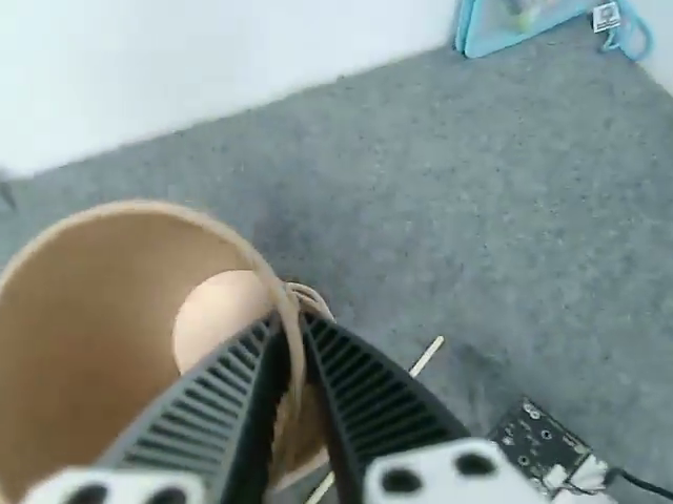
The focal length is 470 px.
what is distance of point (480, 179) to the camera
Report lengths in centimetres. 45.8 centimetres
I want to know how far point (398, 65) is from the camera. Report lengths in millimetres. 523 millimetres
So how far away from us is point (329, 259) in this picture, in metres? 0.397 metres
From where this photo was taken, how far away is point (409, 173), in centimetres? 45.1 centimetres
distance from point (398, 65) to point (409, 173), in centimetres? 14.9 centimetres
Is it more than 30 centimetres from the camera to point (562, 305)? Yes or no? yes
